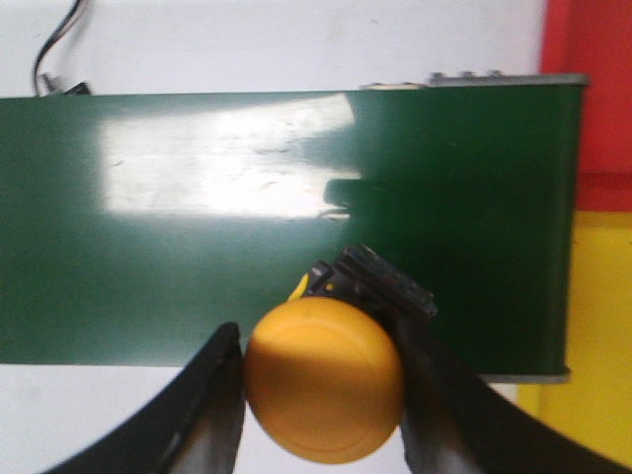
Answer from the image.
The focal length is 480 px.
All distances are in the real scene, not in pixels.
Question: So how far is pixel 173,217 from pixel 552,21? Round it. Answer in a sentence.
Answer: The real-world distance between pixel 173,217 and pixel 552,21 is approximately 0.23 metres.

Question: In three-dimensional space, how far apart are pixel 127,257 and pixel 322,264? Round it. Tell me briefly.
Answer: The estimated distance from pixel 322,264 to pixel 127,257 is 0.15 metres.

Question: From where this photo was taken, how far away is pixel 442,22? Round it. Tell me briefly.
Answer: Pixel 442,22 appears at a camera distance of 0.30 metres.

Question: Please tell me the depth of pixel 322,264 as seen from the camera. Round it. Tell me briefly.
Answer: Pixel 322,264 has a depth from the camera of 0.14 metres.

Question: What distance separates pixel 552,21 from the camera? Round it. Tell me briefly.
Answer: The range from the camera to pixel 552,21 is 0.27 metres.

Question: Distance, pixel 442,22 to pixel 515,205? Round it. Answer in a sentence.
Answer: The direct distance between pixel 442,22 and pixel 515,205 works out to 0.13 metres.

Question: Pixel 485,96 closer than 0.57 metres to the lens?
Answer: yes

Question: Along the viewing direction, how far away is pixel 173,217? Round it. Answer in a sentence.
Answer: In this image, the depth of pixel 173,217 is roughly 0.25 metres.

